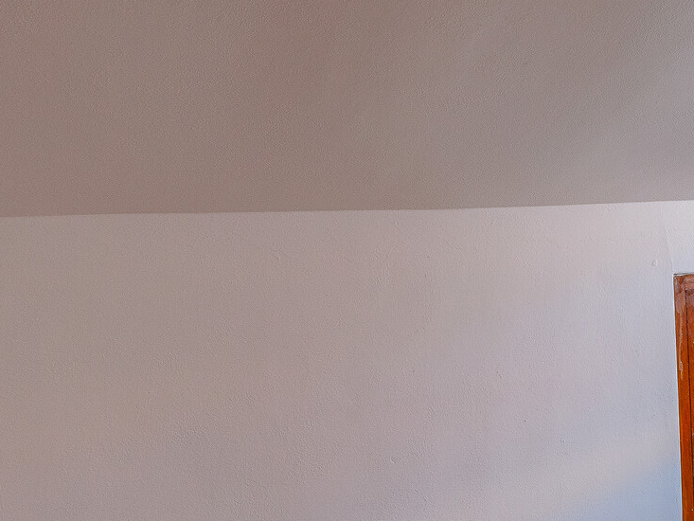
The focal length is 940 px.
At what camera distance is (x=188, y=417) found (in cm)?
275

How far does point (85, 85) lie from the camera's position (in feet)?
7.35

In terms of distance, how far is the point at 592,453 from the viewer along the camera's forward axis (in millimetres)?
3099

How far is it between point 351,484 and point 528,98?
1244 millimetres

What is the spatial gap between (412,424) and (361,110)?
1.02 meters

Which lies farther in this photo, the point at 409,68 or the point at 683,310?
the point at 683,310

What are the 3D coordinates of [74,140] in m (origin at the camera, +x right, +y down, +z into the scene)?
(-0.59, -0.27, 2.40)

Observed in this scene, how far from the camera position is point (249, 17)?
6.88 ft

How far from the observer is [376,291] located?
2.88 metres

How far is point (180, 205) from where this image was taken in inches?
106

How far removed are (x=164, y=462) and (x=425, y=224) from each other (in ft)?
3.21

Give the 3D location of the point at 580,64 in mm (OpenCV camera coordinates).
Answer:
(601, -507, 2372)

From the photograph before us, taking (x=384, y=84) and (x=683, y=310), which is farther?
(x=683, y=310)

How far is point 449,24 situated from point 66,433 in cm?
144

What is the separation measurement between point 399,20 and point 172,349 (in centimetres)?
112

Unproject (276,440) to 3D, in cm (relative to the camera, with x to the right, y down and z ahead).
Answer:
(-18, 51, 281)

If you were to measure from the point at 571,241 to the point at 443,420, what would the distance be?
28.3 inches

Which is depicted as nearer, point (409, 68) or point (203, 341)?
point (409, 68)

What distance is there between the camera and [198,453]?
2753 millimetres

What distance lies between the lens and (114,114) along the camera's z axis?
7.65 ft

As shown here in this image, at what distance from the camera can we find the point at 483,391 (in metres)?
2.98
